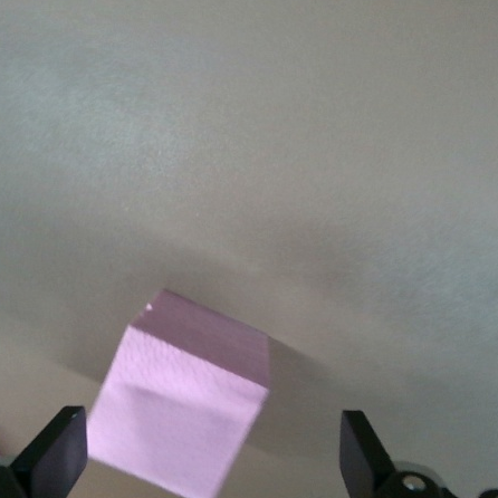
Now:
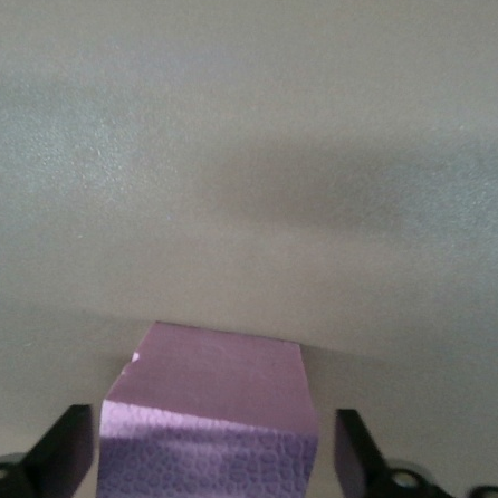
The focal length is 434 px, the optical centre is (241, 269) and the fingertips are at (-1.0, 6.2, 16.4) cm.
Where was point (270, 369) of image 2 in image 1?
[243, 343]
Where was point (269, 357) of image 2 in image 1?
[243, 336]
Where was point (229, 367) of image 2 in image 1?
[214, 333]
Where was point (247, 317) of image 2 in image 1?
[233, 305]
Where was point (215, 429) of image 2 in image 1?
[200, 366]
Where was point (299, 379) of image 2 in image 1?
[263, 355]
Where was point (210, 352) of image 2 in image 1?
[201, 319]
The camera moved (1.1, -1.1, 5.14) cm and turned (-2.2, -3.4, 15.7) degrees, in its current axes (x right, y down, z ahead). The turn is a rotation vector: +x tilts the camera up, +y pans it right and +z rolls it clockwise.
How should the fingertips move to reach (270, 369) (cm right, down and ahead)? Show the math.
In image 1: (243, 343)
Lens distortion: small
Corrected for the turn = (243, 343) rotated by (2.2, 3.4, -15.7) degrees = (286, 320)
Disparity in y = 320 - 369 = -49 px
Pixels from centre = 320 - 269 = 51 px
Depth = (focal length × move down - pixels from centre × move ahead) / disparity = (434 × (-1.1) - 51 × 5.14) / (-49) = (-477.4 - 262.14) / (-49) = -739.54 / (-49) = 15.1 cm
Right of the camera = (x - centre x) × depth / focal length = (270 - 241) × 15.1 / 434 = 1.0 cm
Down from the camera = (y - centre y) × depth / focal length = (369 - 269) × 15.1 / 434 = 3.5 cm
From the fingertips = (right, down, depth) - fingertips = (1.0, 3.5, 15.1) - (-1.0, 6.2, 16.4) = (2.0, -2.7, -1.3) cm
If I closed now, would that point be between the fingertips? no
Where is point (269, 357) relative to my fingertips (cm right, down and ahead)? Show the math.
In image 1: (243, 336)
Lens distortion: small
Corrected for the turn = (243, 336) rotated by (2.2, 3.4, -15.7) degrees = (284, 313)
Disparity in y = 313 - 357 = -44 px
Pixels from centre = 313 - 269 = 44 px
Depth = (focal length × move down - pixels from centre × move ahead) / disparity = (434 × (-1.1) - 44 × 5.14) / (-44) = (-477.4 - 226.16) / (-44) = -703.56 / (-44) = 16.0 cm
Right of the camera = (x - centre x) × depth / focal length = (269 - 241) × 16.0 / 434 = 1.0 cm
Down from the camera = (y - centre y) × depth / focal length = (357 - 269) × 16.0 / 434 = 3.2 cm
From the fingertips = (right, down, depth) - fingertips = (1.0, 3.2, 16.0) - (-1.0, 6.2, 16.4) = (2.0, -3.0, -0.4) cm
If I closed now, would that point be between the fingertips? no
